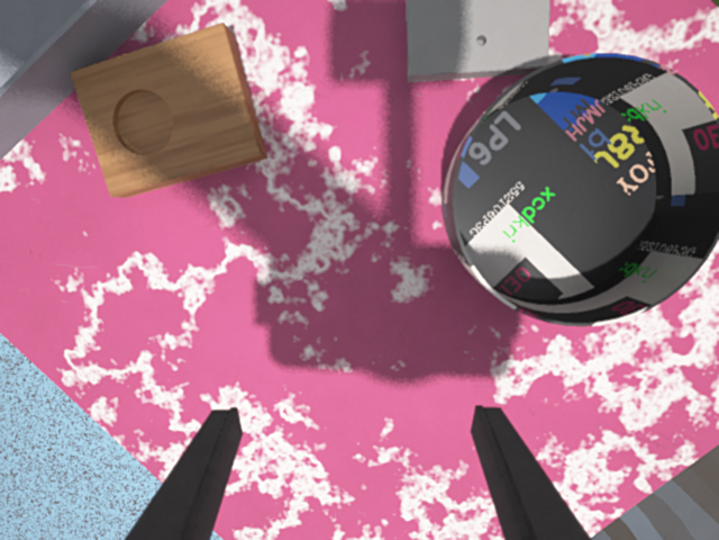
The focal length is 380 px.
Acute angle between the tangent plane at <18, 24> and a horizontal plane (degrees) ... 0
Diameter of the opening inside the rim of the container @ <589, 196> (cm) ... 9.4
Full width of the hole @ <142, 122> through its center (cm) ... 2.9
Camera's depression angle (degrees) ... 81
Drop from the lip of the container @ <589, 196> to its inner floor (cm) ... 3.5
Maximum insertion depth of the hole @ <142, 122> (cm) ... 0.3
